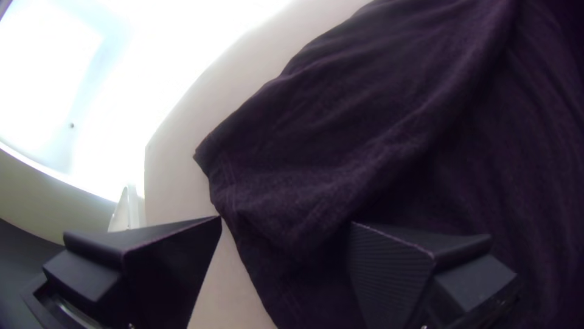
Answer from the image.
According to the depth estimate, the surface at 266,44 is 24 centimeters from the camera.
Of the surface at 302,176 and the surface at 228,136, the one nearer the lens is the surface at 302,176.
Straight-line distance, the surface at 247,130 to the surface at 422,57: 16 centimeters.
